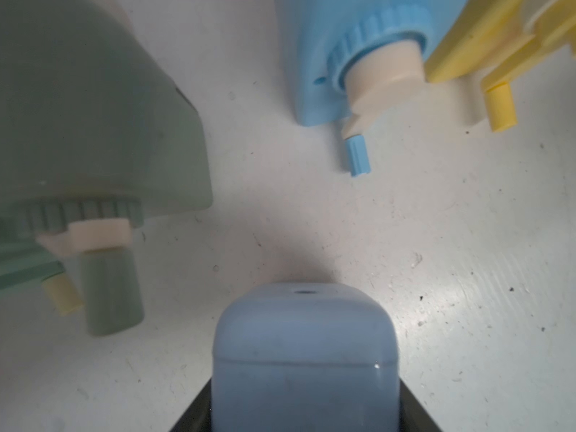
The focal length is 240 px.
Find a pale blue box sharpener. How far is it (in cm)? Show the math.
Pixel: (304, 337)
Opposite edges: (213, 357), (397, 357)
Apparent size = 397 - 213 = 184 px
Real size ≈ 5.0 cm
Distance = focal length * real size / apparent size = 240 * 5.0 / 184 = 6.5 cm
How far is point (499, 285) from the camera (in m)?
0.151
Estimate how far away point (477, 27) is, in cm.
9.7
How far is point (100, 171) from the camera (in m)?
0.067
